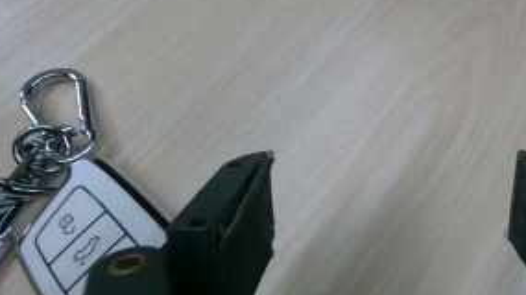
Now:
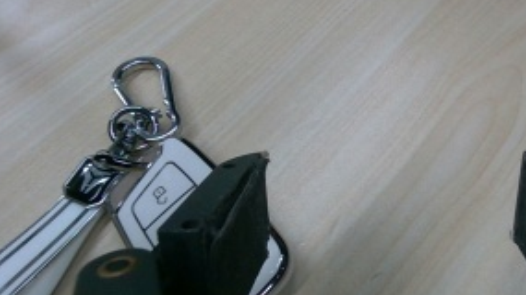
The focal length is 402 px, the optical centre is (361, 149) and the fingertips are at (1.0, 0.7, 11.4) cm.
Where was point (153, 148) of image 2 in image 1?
[63, 171]
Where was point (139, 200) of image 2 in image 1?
[43, 231]
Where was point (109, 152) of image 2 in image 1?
[9, 179]
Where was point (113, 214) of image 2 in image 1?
[16, 248]
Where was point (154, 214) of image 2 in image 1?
[60, 246]
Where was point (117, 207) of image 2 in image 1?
[19, 240]
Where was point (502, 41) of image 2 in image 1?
[450, 33]
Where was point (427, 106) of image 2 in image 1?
[369, 107]
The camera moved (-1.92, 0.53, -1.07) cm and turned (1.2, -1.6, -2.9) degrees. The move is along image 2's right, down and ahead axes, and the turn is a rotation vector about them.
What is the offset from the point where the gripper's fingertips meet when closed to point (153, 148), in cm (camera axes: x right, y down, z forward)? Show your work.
Match in image 1: (63, 171)
Lens distortion: small
With the camera's turn undone = (63, 171) rotated by (-1.2, 1.6, 2.9) degrees = (79, 164)
Shift in x = 79 - 153 = -74 px
Pixels from centre = 79 - 361 = -282 px
Depth = (focal length · move right - pixels from centre · move ahead) / shift = (402 · (-1.92) - (-282) · (-1.07)) / (-74) = (-771.84 - 301.74) / (-74) = -1073.58 / (-74) = 14.5 cm
Right of the camera = (x - centre x) · depth / focal length = (153 - 361) · 14.5 / 402 = -7.5 cm
Down from the camera = (y - centre y) · depth / focal length = (148 - 149) · 14.5 / 402 = 0.0 cm
From the fingertips = (right, down, depth) - fingertips = (-7.5, 0.0, 14.5) - (1.0, 0.7, 11.4) = (-8.5, -0.7, 3.1) cm
Would closing now pinch that exact spot? no
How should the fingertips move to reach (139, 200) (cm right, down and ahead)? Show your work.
Match in image 1: (43, 231)
Lens distortion: small
With the camera's turn undone = (43, 231) rotated by (-1.2, 1.6, 2.9) degrees = (56, 222)
Shift in x = 56 - 139 = -83 px
Pixels from centre = 56 - 361 = -305 px
Depth = (focal length · move right - pixels from centre · move ahead) / shift = (402 · (-1.92) - (-305) · (-1.07)) / (-83) = (-771.84 - 326.35) / (-83) = -1098.19 / (-83) = 13.2 cm
Right of the camera = (x - centre x) · depth / focal length = (139 - 361) · 13.2 / 402 = -7.3 cm
Down from the camera = (y - centre y) · depth / focal length = (200 - 149) · 13.2 / 402 = 1.7 cm
From the fingertips = (right, down, depth) - fingertips = (-7.3, 1.7, 13.2) - (1.0, 0.7, 11.4) = (-8.3, 1.0, 1.8) cm
Would closing now pinch that exact spot? no
